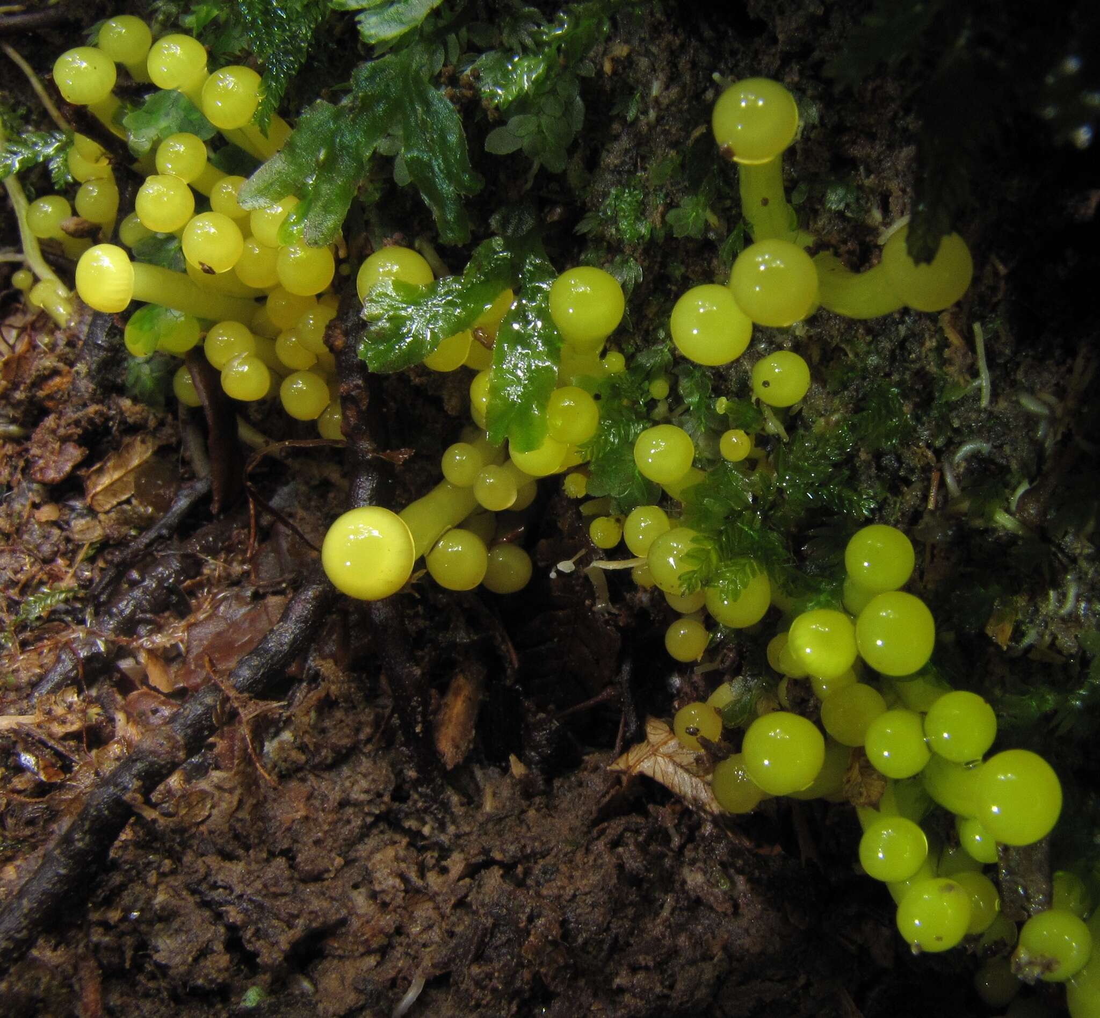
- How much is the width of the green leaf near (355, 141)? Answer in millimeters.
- 11 mm.
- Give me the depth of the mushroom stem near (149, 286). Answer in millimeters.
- 70 mm.
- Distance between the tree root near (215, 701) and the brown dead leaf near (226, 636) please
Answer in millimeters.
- 7 mm.
